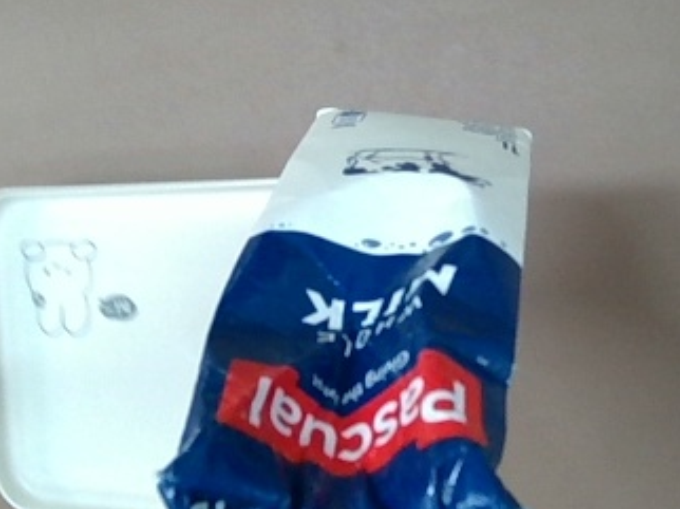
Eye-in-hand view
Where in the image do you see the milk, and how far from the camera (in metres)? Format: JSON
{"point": [362, 349], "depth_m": 0.153}
